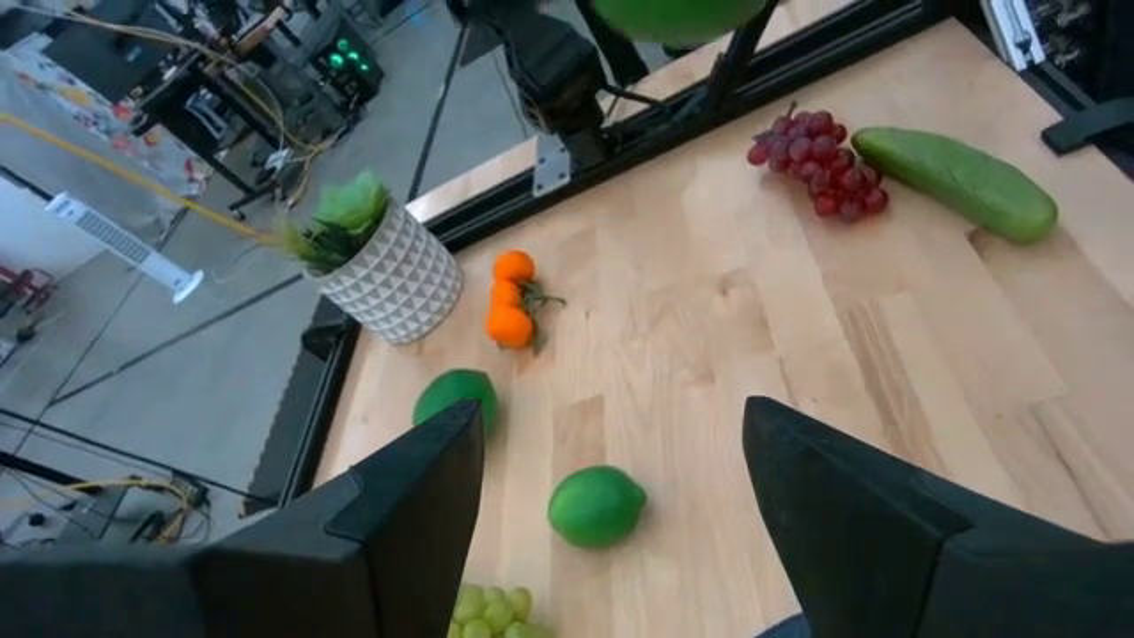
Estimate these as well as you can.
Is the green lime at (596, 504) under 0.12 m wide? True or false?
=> true
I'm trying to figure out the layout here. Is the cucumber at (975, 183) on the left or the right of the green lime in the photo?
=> right
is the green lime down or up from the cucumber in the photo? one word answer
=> down
